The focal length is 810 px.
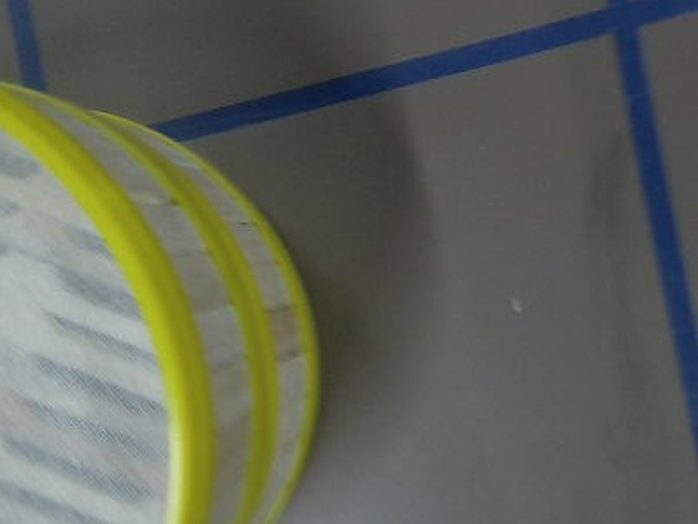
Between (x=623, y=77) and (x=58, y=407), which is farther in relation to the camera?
(x=623, y=77)

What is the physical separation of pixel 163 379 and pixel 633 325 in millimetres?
184

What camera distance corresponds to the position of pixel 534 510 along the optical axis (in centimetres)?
31.9

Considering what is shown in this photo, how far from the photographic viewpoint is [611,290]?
1.018 feet

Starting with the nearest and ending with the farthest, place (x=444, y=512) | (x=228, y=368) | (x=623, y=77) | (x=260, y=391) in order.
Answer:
(x=228, y=368), (x=260, y=391), (x=623, y=77), (x=444, y=512)

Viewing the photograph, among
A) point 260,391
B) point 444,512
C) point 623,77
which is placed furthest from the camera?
point 444,512

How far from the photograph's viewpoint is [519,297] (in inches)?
12.51

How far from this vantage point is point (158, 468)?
25.6 cm

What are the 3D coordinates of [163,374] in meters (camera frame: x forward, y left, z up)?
(0.218, 0.048, -0.029)

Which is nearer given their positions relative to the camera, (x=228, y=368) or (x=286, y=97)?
(x=228, y=368)

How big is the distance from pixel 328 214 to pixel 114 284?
10.2 centimetres

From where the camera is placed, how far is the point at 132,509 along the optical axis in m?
0.26

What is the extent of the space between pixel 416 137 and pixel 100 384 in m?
0.15

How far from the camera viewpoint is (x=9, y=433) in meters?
0.27

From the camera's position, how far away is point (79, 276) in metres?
0.26

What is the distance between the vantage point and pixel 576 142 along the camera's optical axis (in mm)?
311

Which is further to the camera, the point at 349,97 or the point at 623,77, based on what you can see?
the point at 349,97

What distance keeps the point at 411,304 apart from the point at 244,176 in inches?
3.42

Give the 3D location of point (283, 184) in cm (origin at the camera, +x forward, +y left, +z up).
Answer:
(33.7, 2.7, 3.2)

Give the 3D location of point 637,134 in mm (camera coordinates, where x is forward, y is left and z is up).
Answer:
(306, -112, 50)

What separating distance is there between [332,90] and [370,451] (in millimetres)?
148

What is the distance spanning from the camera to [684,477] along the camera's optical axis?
0.31 metres

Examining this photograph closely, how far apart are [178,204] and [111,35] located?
0.13 m
